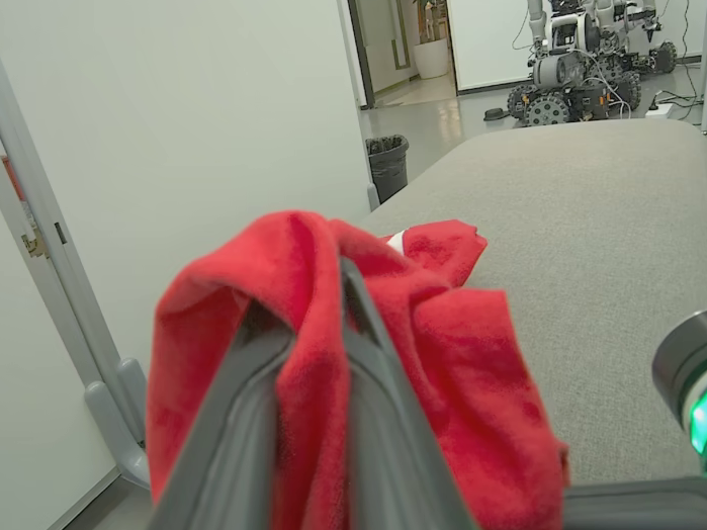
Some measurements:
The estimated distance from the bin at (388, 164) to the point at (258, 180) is 61.5 centimeters.
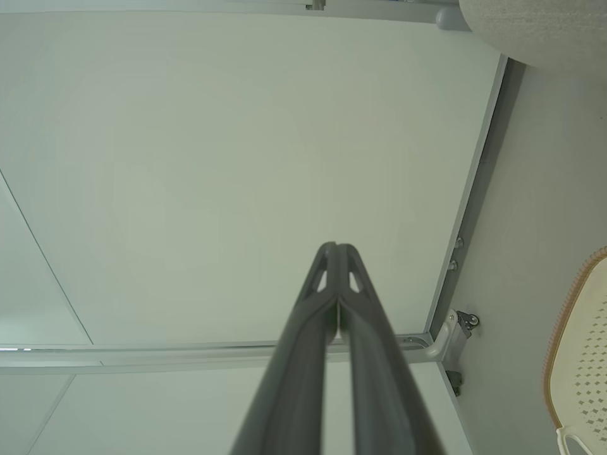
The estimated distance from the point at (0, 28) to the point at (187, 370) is 92.8 centimeters.
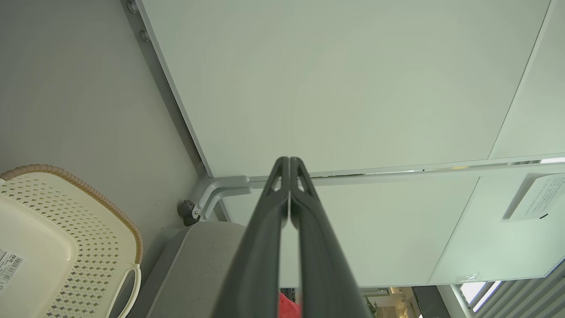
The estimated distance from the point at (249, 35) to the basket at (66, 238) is 65.6 centimeters.
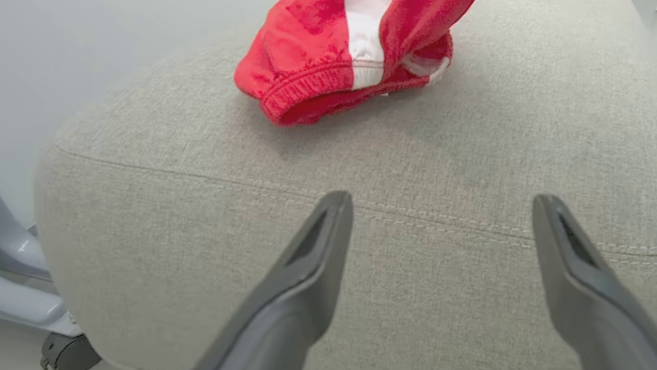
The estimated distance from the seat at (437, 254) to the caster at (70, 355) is 50.2 centimeters.
